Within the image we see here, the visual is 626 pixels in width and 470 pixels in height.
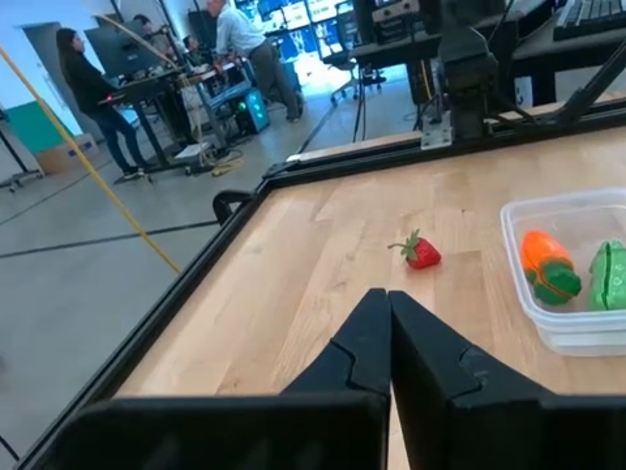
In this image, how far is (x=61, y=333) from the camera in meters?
2.361

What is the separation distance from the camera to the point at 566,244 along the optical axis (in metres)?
0.386

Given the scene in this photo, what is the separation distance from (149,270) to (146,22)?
2853 mm

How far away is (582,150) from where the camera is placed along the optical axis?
0.547m

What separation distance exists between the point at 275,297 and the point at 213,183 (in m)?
3.557

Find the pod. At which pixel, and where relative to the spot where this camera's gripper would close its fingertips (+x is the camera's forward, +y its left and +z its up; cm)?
(613, 276), offset (18.9, -20.7, -1.1)

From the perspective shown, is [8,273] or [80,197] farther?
[80,197]

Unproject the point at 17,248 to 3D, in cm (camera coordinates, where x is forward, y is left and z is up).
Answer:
(395.3, 259.1, -12.2)

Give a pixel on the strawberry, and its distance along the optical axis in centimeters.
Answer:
(421,252), 42.7 centimeters

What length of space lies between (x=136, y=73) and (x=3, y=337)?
282.1 cm

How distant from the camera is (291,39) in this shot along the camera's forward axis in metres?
4.760

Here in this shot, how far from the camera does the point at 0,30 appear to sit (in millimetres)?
4887

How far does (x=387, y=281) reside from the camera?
1.425 ft

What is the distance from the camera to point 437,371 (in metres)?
0.065

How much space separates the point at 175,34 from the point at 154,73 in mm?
503

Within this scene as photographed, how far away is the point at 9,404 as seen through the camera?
1951 millimetres

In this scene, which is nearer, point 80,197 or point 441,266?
point 441,266

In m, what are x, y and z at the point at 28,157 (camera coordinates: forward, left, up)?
(5.794, 3.665, 1.003)

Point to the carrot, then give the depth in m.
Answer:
(548, 265), 0.320 m

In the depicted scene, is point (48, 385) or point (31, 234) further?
point (31, 234)
